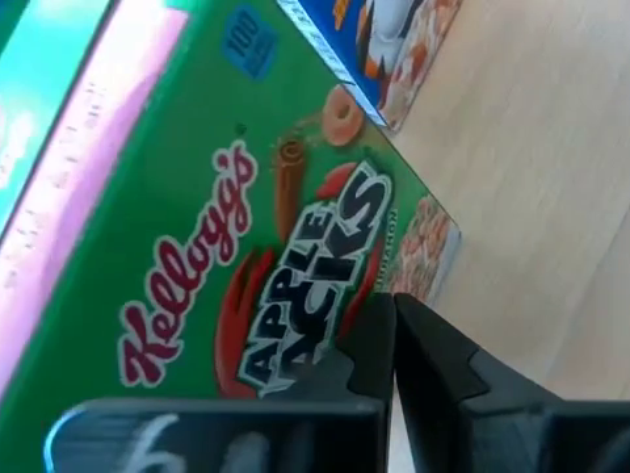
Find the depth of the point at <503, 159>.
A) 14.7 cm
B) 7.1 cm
A
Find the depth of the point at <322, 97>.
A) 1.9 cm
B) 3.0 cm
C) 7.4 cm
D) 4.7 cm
C
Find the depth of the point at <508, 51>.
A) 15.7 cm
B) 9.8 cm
A
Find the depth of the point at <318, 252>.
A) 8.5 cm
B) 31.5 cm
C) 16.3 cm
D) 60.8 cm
A
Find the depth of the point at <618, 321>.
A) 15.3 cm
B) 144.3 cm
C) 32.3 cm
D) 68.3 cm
A
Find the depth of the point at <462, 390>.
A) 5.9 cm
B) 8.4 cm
A
